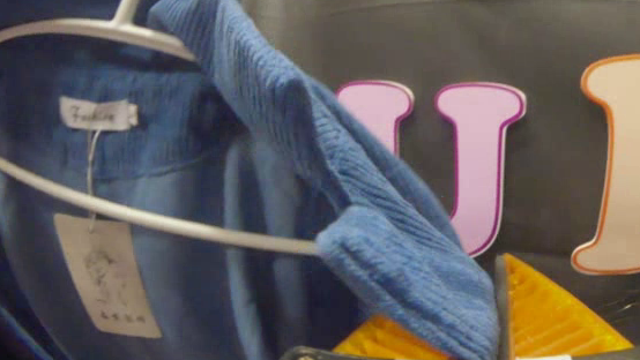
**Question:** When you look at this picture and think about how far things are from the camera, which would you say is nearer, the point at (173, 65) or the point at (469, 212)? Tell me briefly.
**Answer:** The point at (173, 65), I think.

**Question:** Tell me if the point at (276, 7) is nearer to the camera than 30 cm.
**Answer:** no

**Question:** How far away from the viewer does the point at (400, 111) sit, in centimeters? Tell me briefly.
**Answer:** The camera is 51.6 cm from the point at (400, 111).

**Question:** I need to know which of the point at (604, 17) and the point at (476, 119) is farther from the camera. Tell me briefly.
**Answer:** the point at (476, 119)

